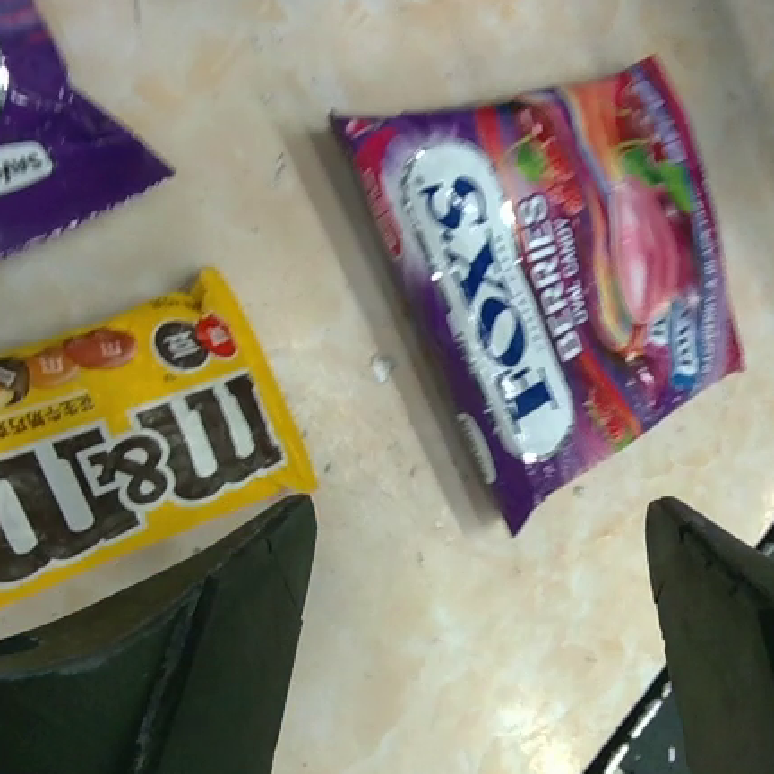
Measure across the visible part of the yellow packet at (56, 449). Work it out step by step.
Actual size ~ 4.9 cm
Edges: (16, 350), (103, 561)
Apparent size = sqrt((103 - 16)**2 + (561 - 350)**2) = 228 px
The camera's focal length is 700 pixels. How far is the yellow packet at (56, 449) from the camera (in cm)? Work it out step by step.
Distance from the camera = focal length * actual size / apparent size = 700 * 4.9 / 228 = 15.0 cm
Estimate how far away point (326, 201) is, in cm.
20.9
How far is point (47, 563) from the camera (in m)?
0.146
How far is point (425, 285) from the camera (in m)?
0.200
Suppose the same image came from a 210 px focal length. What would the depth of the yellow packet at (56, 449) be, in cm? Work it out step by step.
Distance from the camera = focal length * actual size / apparent size = 210 * 4.9 / 228 = 4.5 cm
